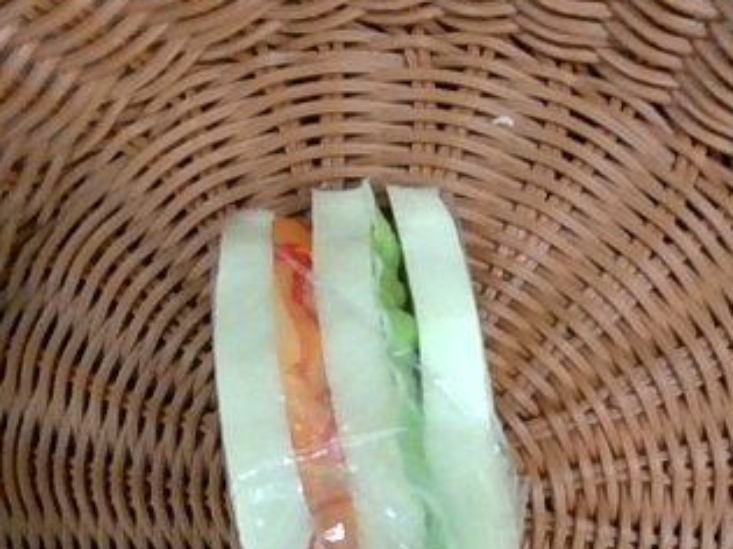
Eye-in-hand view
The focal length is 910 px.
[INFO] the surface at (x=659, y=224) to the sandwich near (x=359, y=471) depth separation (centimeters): 5.0
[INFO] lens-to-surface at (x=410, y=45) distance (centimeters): 20.8
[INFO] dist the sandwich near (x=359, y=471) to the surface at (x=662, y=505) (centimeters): 9.1
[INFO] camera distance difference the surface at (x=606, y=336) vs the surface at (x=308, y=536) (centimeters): 5.8
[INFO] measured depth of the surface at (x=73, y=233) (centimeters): 22.6
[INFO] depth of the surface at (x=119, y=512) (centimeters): 22.6
